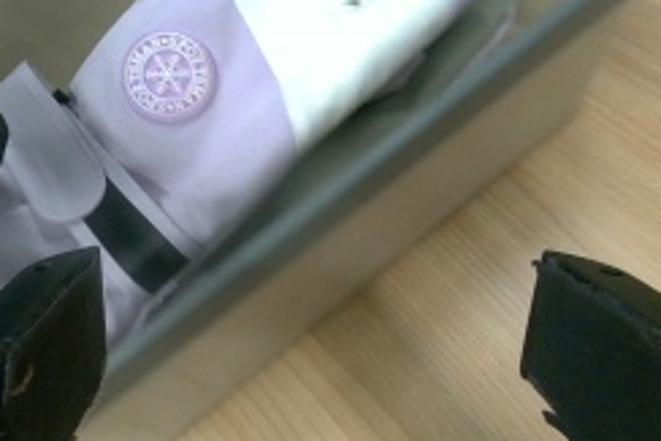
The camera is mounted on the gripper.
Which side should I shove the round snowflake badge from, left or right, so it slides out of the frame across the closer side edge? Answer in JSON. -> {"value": "right"}
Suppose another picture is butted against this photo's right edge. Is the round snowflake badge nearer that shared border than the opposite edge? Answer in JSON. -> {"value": "no"}
